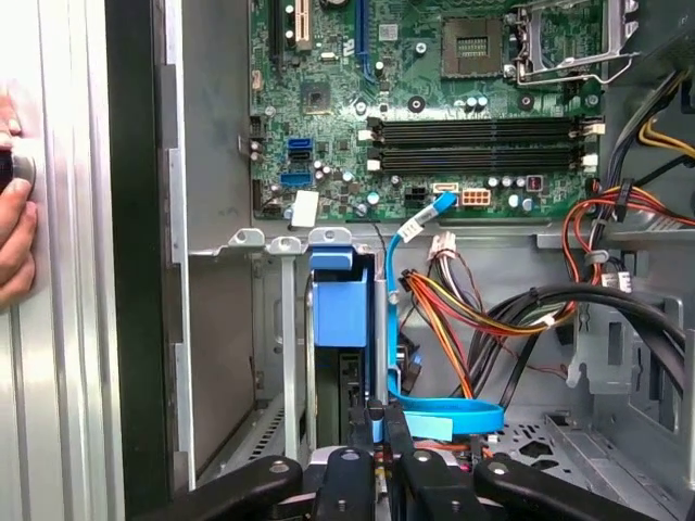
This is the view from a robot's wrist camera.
**How do point (123, 116) and point (386, 191) compare, which is closer to the camera?**
point (123, 116)

**Can you tell if point (609, 411) is more than 0.48 m away from the camera? Write 1 for yes and 0 for no.**
0

**How far is point (416, 329) from where the picture was taken?**
0.328 m

**Could you work out the distance between point (609, 411) and point (416, 329)?**
0.139 m

**At what distance from the camera does point (243, 126) appear?**
0.308 m

**Roughly how far is point (386, 191) from point (17, 357) in the actual scene?**
0.340 m

**Could you work out the distance between point (626, 203) and point (123, 116)?**
0.269 m

